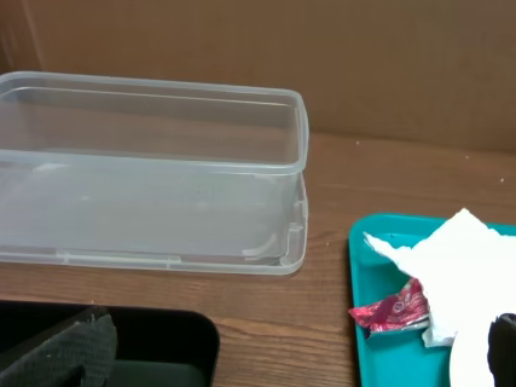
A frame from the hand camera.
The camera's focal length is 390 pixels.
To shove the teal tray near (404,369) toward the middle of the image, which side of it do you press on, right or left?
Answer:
right
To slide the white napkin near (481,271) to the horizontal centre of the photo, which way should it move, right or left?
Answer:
left
